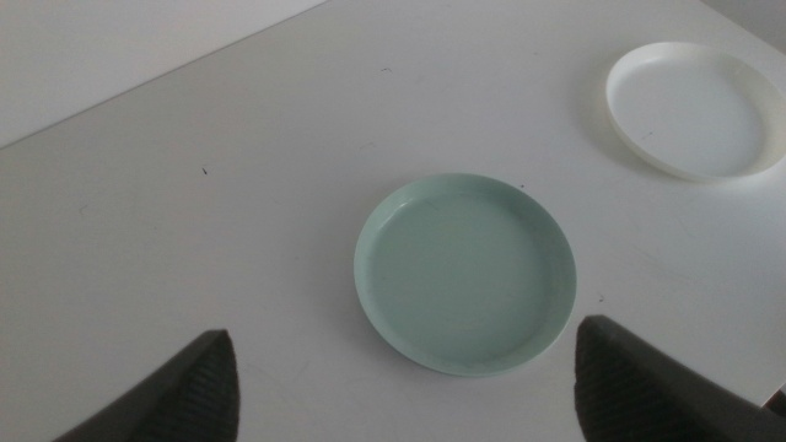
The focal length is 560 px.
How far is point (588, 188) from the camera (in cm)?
56.0
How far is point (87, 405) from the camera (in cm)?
42.4
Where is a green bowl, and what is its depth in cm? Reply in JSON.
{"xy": [464, 273], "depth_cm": 50.7}
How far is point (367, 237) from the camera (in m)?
0.506
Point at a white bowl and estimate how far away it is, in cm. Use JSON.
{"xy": [694, 109], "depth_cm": 61.9}
